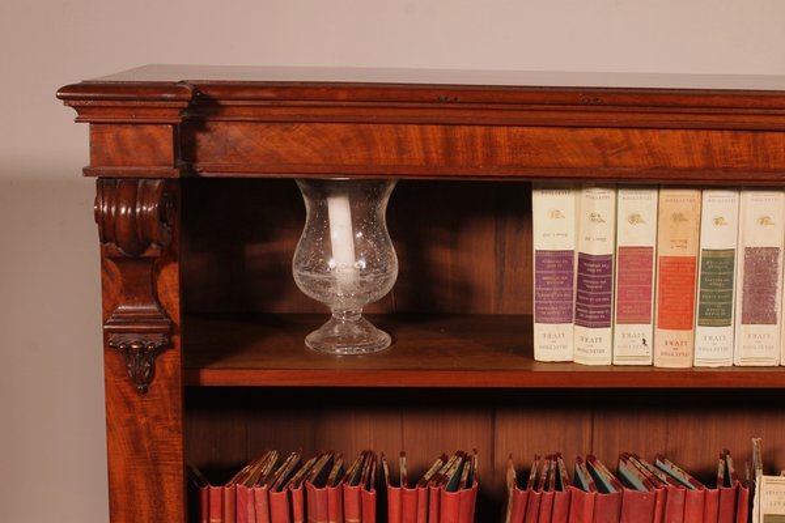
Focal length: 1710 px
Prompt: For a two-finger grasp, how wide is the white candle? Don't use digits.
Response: Three centimetres

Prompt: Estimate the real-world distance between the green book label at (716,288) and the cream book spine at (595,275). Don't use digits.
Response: Sixteen centimetres

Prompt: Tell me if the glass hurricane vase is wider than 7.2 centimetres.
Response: Yes

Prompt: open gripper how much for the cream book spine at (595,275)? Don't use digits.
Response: Five centimetres

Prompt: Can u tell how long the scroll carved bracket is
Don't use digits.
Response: Twenty-six centimetres

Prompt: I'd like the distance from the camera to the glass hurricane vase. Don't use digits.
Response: Two hundred thirty-five centimetres

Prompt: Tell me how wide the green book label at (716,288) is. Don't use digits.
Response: Four centimetres

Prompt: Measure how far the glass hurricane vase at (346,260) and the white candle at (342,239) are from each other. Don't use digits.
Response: Three centimetres

